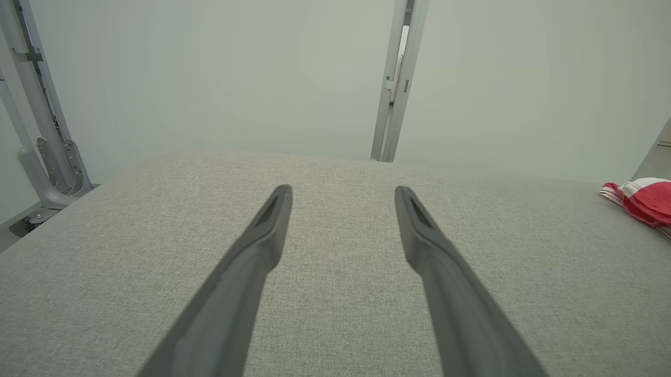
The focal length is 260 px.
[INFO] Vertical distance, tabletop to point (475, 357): 16.1 centimetres.
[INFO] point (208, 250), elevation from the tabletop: 0.0 centimetres.
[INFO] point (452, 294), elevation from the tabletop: 16.1 centimetres.
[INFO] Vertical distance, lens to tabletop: 21.7 centimetres.
